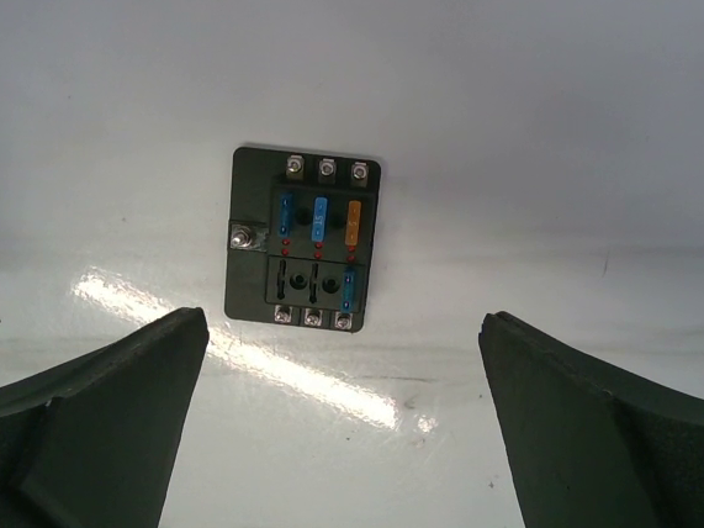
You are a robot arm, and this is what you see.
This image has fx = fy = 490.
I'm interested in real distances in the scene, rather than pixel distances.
Prompt: Next, the distance between the point at (72, 99) and the point at (488, 302).
Response: 23.0 centimetres

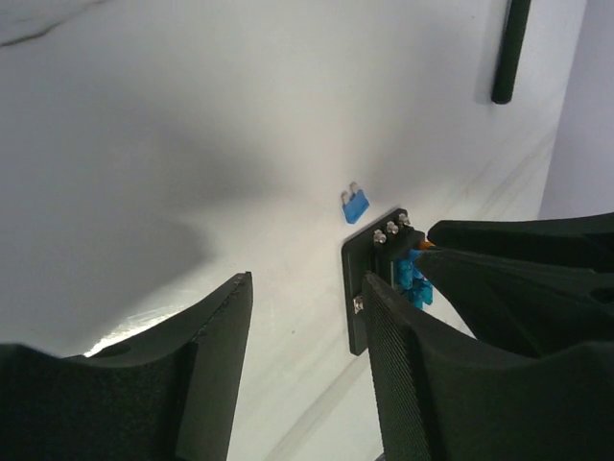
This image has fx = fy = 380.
Prompt: Next, the distance between the point at (19, 194) and the point at (585, 41).
Response: 74.9 centimetres

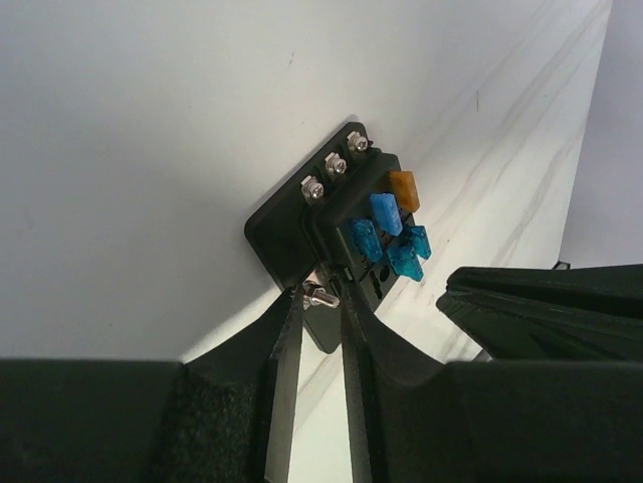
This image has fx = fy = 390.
Prompt: Next, the distance between the point at (479, 28) and the point at (255, 194).
Response: 18.0 centimetres

